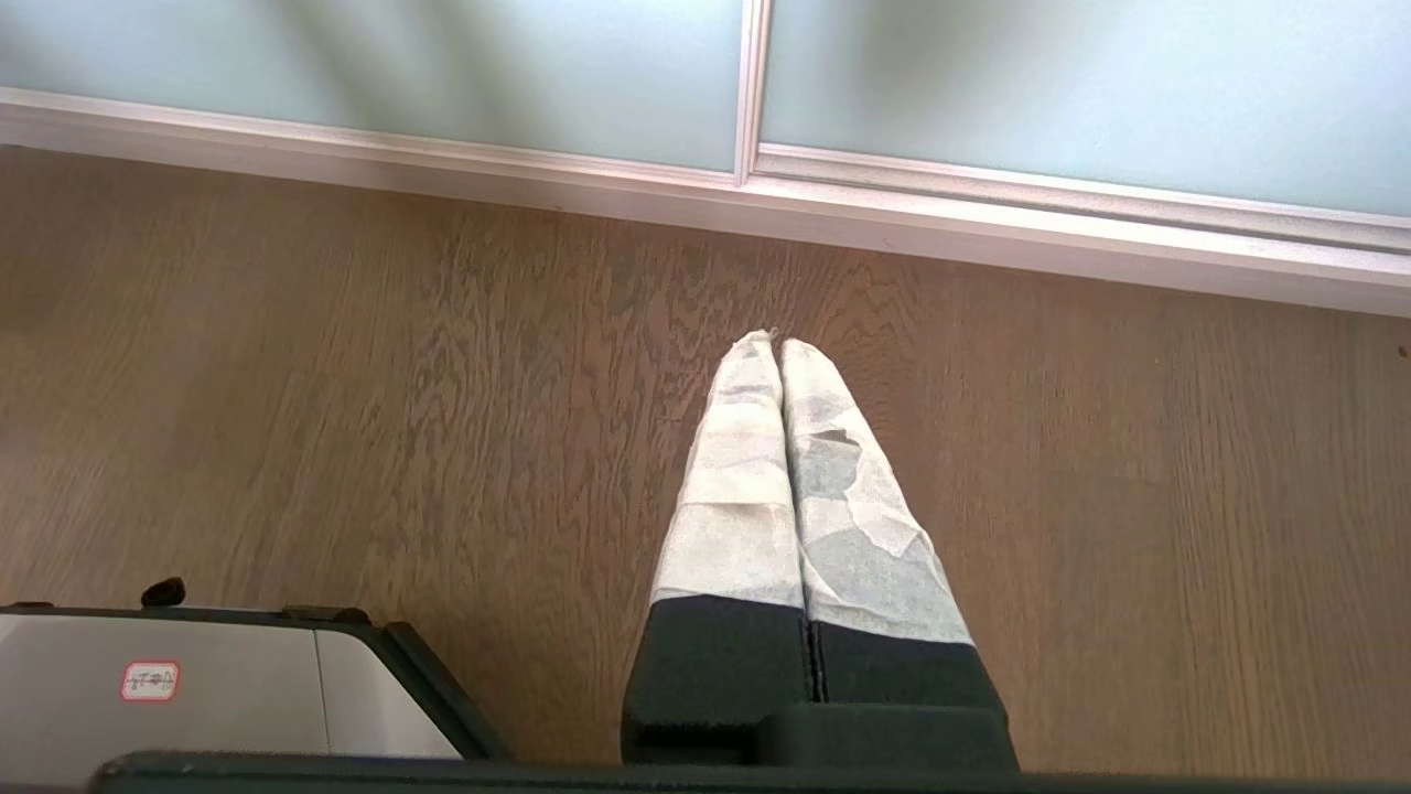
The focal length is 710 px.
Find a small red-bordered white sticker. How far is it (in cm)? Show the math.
Position in the image: (154, 674)
Edges: (122, 680), (179, 680)
Size in the image = 179 − 122 = 57 px
True size ≈ 3.4 cm
Distance = focal length × true size / size in the image = 710 × 3.4 / 57 = 42.4 cm
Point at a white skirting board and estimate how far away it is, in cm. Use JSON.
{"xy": [957, 229], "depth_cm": 73.8}
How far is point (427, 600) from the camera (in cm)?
68.6
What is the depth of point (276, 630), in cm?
42.8
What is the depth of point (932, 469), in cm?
72.5
